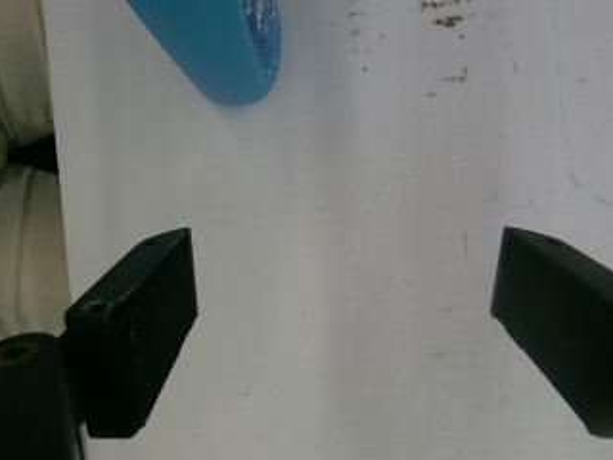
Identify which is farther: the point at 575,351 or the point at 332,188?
the point at 332,188

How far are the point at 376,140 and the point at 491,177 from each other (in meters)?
0.069

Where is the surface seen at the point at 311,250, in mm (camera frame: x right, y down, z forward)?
(3, 12, 242)

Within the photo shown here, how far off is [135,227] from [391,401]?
0.593 ft

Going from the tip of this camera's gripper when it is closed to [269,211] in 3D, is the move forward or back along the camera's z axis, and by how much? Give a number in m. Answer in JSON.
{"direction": "forward", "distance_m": 0.130}

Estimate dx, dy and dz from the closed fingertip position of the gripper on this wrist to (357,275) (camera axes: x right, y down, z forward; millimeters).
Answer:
(21, 20, 128)

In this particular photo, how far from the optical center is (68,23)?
245mm

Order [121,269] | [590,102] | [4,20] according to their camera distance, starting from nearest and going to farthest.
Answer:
[121,269] < [590,102] < [4,20]

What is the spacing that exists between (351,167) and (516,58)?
0.374 feet

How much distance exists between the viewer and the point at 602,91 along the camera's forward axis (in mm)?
238

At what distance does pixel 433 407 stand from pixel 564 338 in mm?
179

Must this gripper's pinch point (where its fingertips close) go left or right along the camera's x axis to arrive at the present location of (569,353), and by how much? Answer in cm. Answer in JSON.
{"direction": "right", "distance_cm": 4.2}

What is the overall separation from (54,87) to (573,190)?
1.015 ft

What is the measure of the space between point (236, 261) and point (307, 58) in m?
0.125

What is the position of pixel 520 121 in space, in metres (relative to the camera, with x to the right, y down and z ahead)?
(0.123, -0.062, 0.239)

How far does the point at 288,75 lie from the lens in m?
0.242

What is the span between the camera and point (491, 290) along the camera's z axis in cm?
23.9

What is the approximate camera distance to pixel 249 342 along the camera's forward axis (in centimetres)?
24.2

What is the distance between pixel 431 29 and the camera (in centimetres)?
24.0

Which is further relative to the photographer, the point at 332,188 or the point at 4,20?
the point at 4,20

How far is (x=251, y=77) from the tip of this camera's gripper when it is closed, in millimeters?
124

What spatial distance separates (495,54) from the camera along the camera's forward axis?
0.785ft

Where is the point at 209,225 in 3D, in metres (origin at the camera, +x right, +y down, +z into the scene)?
(-0.056, -0.003, 0.243)

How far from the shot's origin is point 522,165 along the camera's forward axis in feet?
0.784

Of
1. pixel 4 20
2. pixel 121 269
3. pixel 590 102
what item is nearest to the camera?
pixel 121 269

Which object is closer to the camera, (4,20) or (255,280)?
(255,280)

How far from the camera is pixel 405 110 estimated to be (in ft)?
0.789
